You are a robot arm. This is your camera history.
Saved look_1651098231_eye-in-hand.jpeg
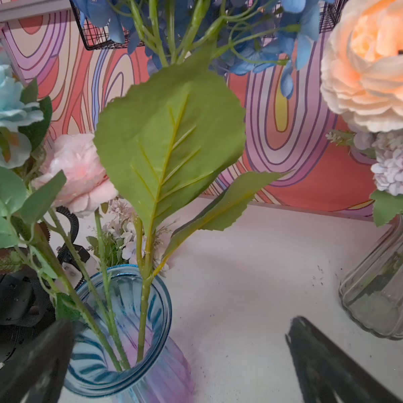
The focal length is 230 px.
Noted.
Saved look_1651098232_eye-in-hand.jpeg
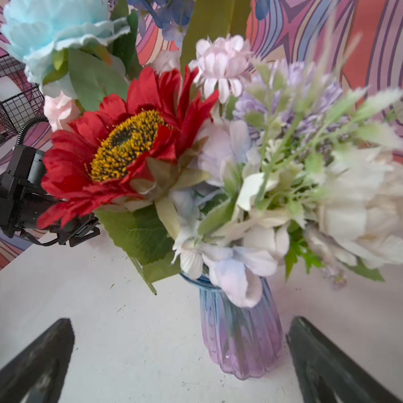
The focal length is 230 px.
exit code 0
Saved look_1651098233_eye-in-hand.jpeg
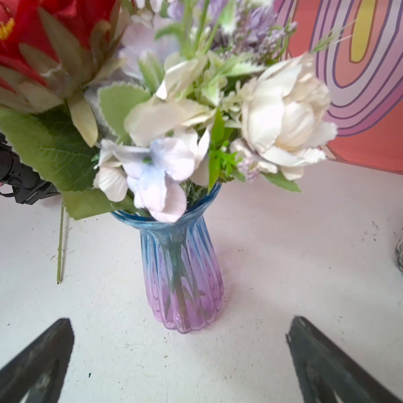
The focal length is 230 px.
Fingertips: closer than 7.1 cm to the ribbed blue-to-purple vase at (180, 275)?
No
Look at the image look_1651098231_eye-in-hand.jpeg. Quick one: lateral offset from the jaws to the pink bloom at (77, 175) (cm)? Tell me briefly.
Something like 7.4 cm to the left.
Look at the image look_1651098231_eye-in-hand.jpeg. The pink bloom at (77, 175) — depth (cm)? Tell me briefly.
Roughly 16.7 cm.
